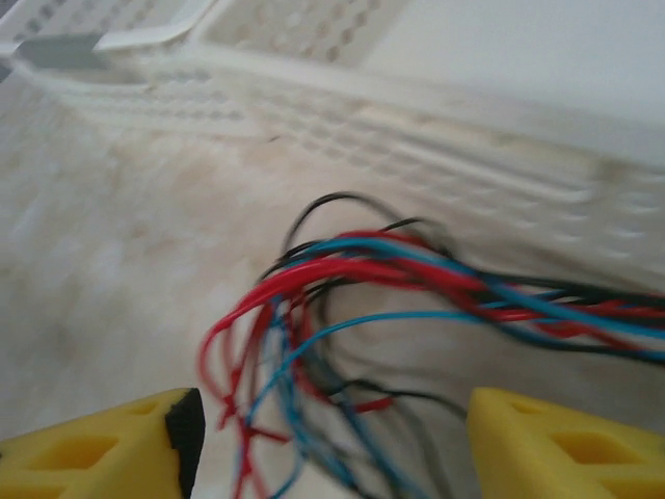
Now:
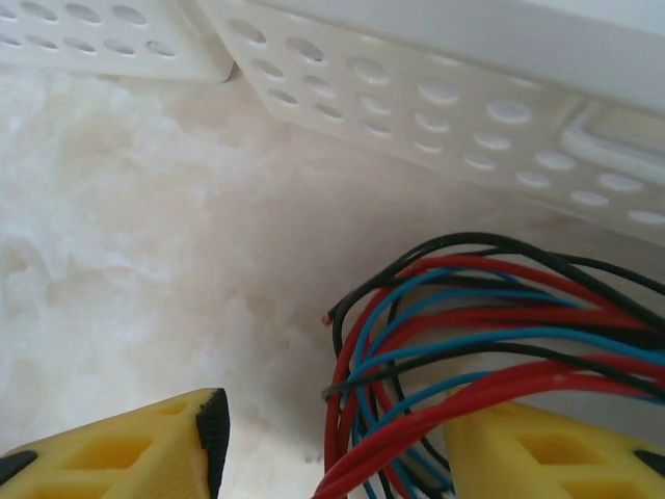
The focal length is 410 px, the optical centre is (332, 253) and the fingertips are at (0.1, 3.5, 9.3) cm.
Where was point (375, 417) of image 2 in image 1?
[293, 348]
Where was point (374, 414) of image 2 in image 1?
[292, 345]
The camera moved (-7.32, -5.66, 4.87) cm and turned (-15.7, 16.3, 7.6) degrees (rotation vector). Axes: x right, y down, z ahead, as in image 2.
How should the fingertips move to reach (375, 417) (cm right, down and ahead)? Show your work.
In image 1: (293, 348)
Lens distortion: small
Without the rotation = (293, 348) rotated by (15.7, -16.3, -7.6) degrees = (177, 249)
Parallax in x = 177 - 375 = -198 px
Pixels from centre = 177 - 332 = -155 px
Depth = (focal length * move right - pixels from centre * move ahead) / parallax = (410 * (-7.32) - (-155) * 4.87) / (-198) = (-3001.2 - (-754.85)) / (-198) = -2246.35 / (-198) = 11.3 cm
Right of the camera = (x - centre x) * depth / focal length = (375 - 332) * 11.3 / 410 = 1.2 cm
Down from the camera = (y - centre y) * depth / focal length = (417 - 253) * 11.3 / 410 = 4.5 cm
From the fingertips = (right, down, depth) - fingertips = (1.2, 4.5, 11.3) - (0.1, 3.5, 9.3) = (1.1, 1.0, 2.0) cm
Would closing now pinch that exact spot? maybe
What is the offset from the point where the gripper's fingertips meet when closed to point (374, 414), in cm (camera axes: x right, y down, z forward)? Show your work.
In image 1: (292, 345)
Lens distortion: small
Without the rotation = (292, 345) rotated by (15.7, -16.3, -7.6) degrees = (176, 246)
Parallax in x = 176 - 374 = -198 px
Pixels from centre = 176 - 332 = -156 px
Depth = (focal length * move right - pixels from centre * move ahead) / parallax = (410 * (-7.32) - (-156) * 4.87) / (-198) = (-3001.2 - (-759.72)) / (-198) = -2241.48 / (-198) = 11.3 cm
Right of the camera = (x - centre x) * depth / focal length = (374 - 332) * 11.3 / 410 = 1.2 cm
Down from the camera = (y - centre y) * depth / focal length = (414 - 253) * 11.3 / 410 = 4.4 cm
From the fingertips = (right, down, depth) - fingertips = (1.2, 4.4, 11.3) - (0.1, 3.5, 9.3) = (1.1, 0.9, 2.0) cm
Would closing now pinch that exact spot? maybe
